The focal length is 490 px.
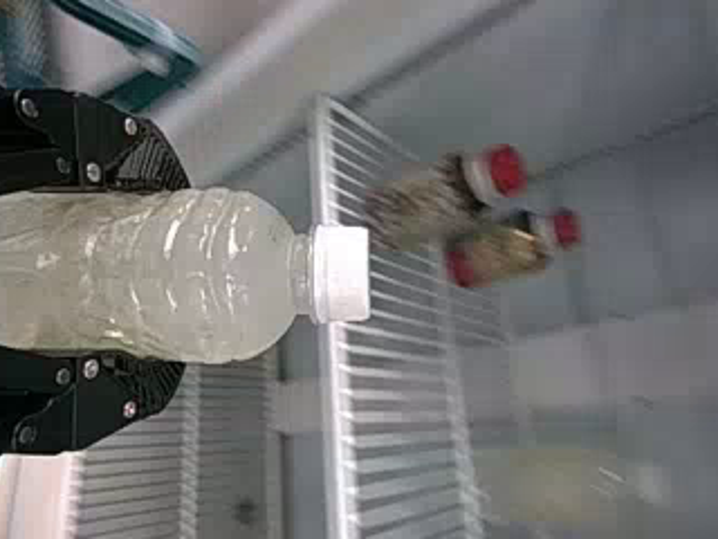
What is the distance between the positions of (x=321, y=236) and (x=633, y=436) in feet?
1.71

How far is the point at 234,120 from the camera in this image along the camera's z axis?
0.46m

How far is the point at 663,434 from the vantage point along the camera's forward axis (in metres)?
0.52

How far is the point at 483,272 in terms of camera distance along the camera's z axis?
505 millimetres

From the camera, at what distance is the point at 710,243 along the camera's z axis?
0.52 meters

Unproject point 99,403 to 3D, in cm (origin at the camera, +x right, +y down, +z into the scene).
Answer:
(-7.1, 3.6, 13.1)

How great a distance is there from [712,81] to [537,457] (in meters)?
0.39

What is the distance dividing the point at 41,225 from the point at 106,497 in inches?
25.38

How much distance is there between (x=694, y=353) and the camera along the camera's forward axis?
0.49 meters

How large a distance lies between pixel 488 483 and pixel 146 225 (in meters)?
0.41

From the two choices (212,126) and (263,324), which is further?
(212,126)

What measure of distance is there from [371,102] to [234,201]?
0.34m

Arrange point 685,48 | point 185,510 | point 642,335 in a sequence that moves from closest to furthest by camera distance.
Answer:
point 685,48 < point 642,335 < point 185,510

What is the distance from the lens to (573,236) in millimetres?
464

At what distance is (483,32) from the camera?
0.39 metres

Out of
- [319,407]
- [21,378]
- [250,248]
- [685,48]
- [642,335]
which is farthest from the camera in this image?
[319,407]

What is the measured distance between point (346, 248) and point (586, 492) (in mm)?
357

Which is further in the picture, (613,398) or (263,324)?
(613,398)

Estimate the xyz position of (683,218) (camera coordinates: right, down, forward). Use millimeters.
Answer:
(357, -56, 543)

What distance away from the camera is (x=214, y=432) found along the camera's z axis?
78.1 centimetres

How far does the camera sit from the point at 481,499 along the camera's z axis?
450 mm

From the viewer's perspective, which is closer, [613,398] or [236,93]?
[236,93]

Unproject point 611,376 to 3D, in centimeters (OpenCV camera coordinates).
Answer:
(27.6, 11.7, 53.9)
